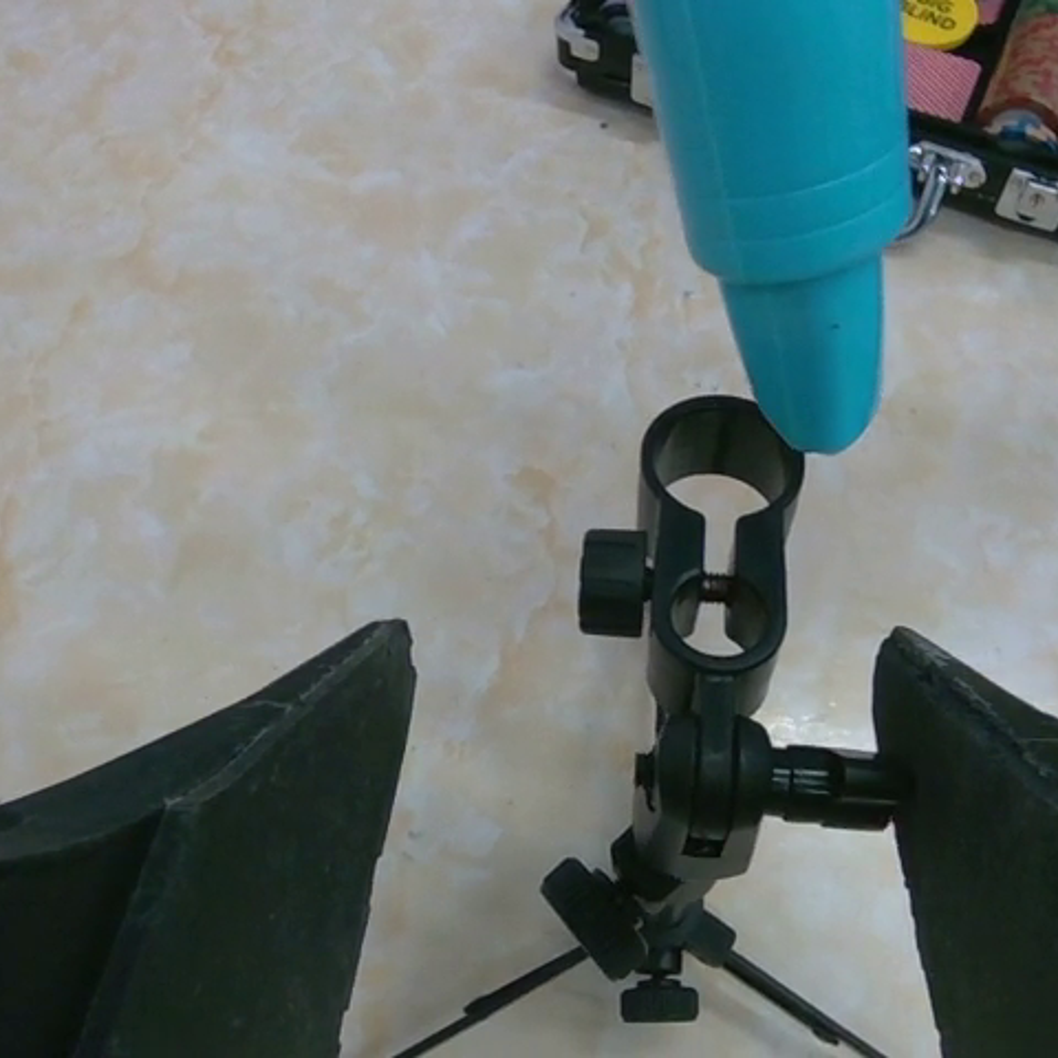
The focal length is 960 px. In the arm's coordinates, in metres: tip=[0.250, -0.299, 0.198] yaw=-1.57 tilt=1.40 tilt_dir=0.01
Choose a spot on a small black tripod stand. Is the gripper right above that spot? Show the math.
Small black tripod stand: at (717, 781)
Spot straight below the gripper: (632, 652)
Error right in the picture ≈ 0.013 m
Error up in the picture ≈ -0.021 m
Picture right, in the arm's axes = (cos(yaw), sin(yaw)) = (cos(-1.57), sin(-1.57)) = (0.001, -1.000)
Picture up, in the arm's axes = (-sin(yaw), cos(yaw)) = (1.000, 0.001)
Move = error right × picture right + error up × picture up = 0.013 × (0.001, -1.000) + (-0.021) × (1.000, 0.001) = (-0.021, -0.013) m
New position = tip + move = (0.250, -0.299) + (-0.021, -0.013) = (0.229, -0.312) m
Distance to move = √((-0.021)² + (-0.013)²) = 0.025 m
Lined up (within 0.02 m)? 0.025 ≥ 0.02, so no
